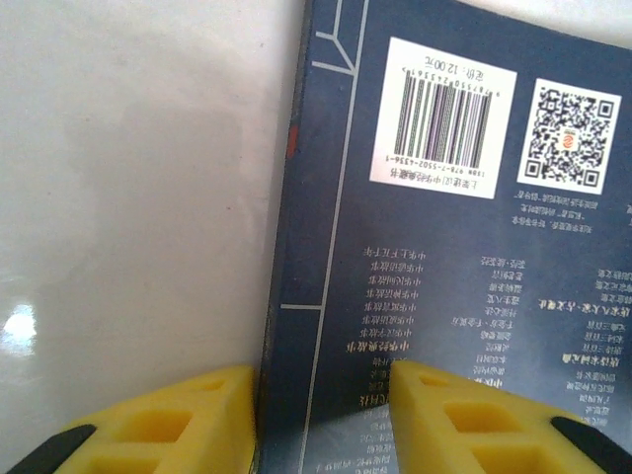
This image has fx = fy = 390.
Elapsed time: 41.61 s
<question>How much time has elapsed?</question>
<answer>The elapsed time is 41.61 s.</answer>
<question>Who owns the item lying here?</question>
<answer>Can't tell from the photo</answer>
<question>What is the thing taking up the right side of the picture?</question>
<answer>It is a dark blue book with Chinese text, seen upside down.</answer>
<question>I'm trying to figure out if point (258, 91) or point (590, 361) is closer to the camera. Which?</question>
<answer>point (258, 91)</answer>
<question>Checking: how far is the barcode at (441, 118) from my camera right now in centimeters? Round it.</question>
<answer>8</answer>
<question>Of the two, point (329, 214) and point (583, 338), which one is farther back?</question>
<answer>point (583, 338)</answer>
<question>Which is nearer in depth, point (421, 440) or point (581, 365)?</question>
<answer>point (421, 440)</answer>
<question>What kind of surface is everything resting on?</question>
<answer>A shiny, pale, smooth surface</answer>
